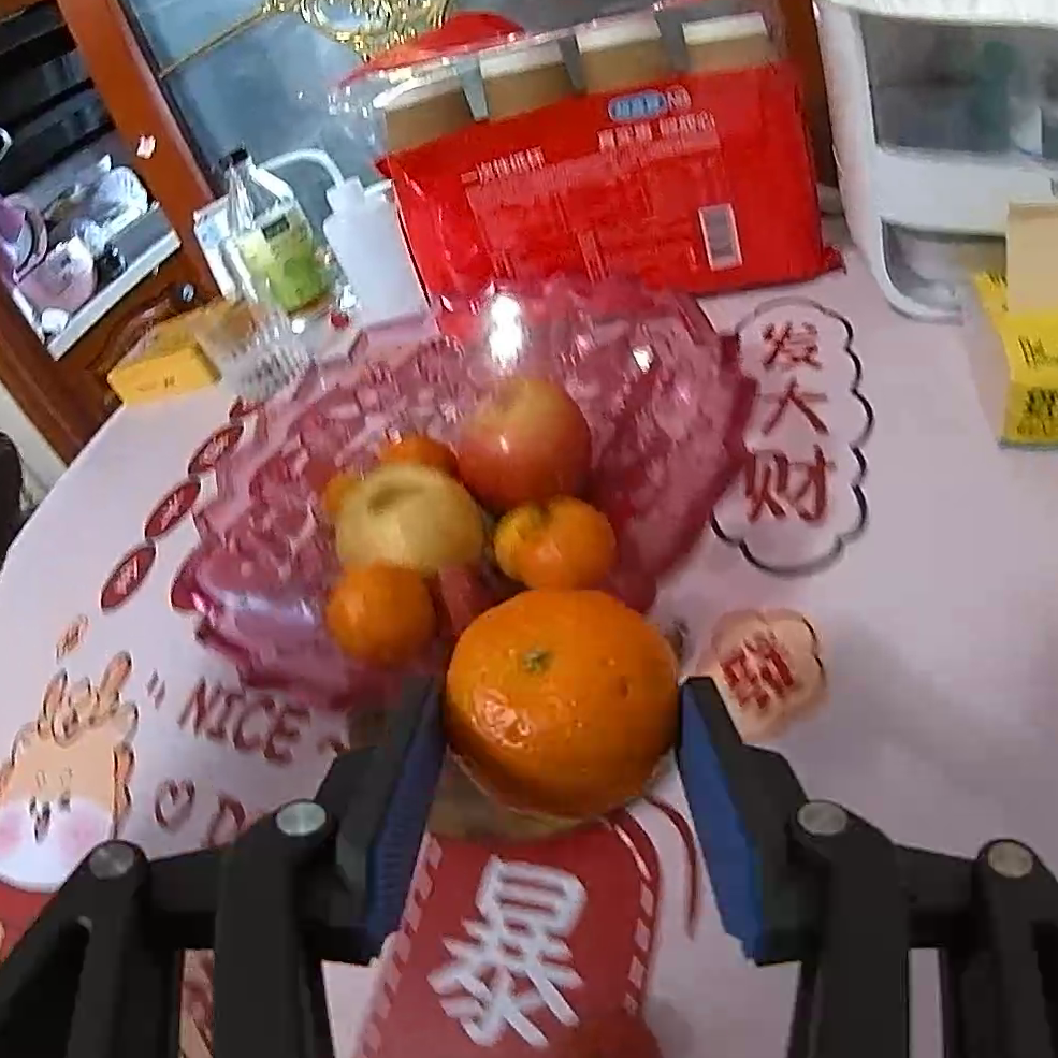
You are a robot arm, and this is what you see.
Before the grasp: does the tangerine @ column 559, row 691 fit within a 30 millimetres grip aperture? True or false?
false

